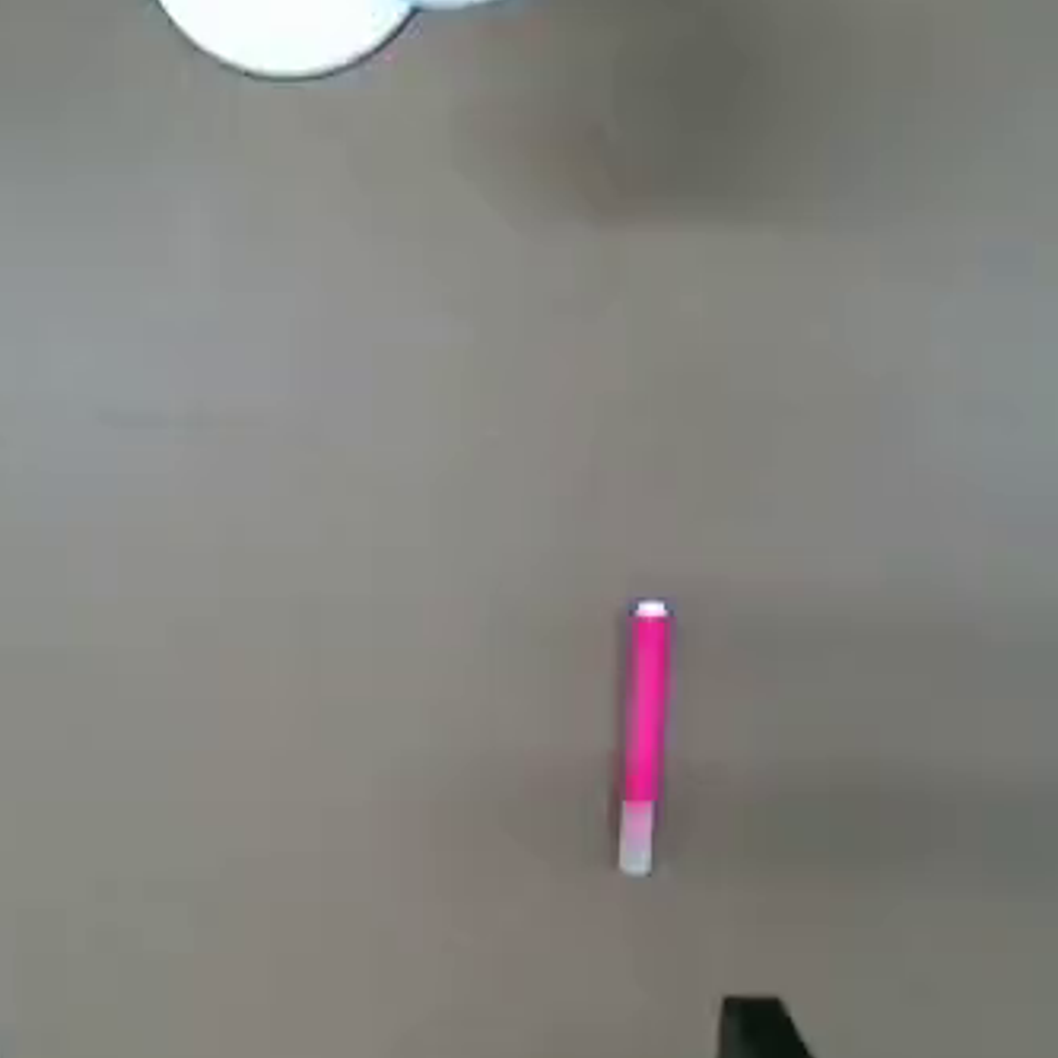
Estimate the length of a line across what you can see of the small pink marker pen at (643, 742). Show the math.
Real size: about 13.3 cm
Opposite edges: (635, 875), (652, 603)
Size in pixels = sqrt((652 - 635)^2 + (875 - 603)^2) = 273 px
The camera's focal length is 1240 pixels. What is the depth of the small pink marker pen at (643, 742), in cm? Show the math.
Distance from the camera = focal length * real size / size in pixels = 1240 * 13.3 / 273 = 60.4 cm
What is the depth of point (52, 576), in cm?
60.3
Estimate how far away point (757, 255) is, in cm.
57.6
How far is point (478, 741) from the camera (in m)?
0.60
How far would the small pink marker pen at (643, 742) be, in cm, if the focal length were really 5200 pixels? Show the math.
Distance from the camera = focal length * real size / size in pixels = 5200 * 13.3 / 273 = 253.3 cm
